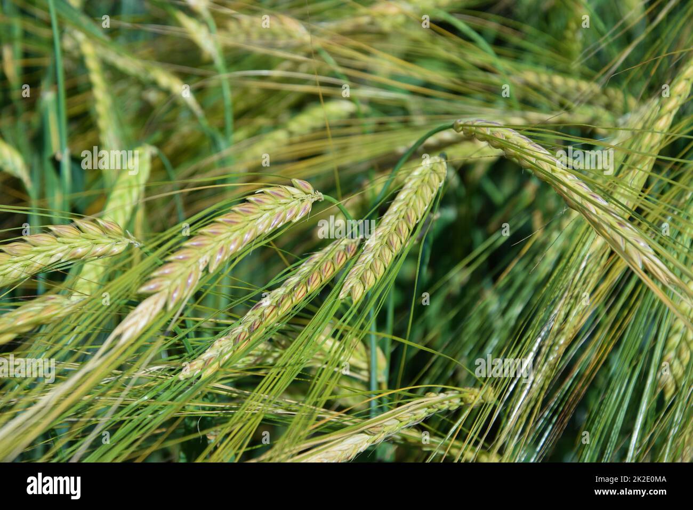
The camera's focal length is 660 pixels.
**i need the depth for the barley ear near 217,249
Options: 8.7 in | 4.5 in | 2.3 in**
8.7 in

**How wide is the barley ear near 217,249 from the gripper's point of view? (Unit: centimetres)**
1.4 cm

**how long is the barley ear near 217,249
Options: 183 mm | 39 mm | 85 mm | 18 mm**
85 mm

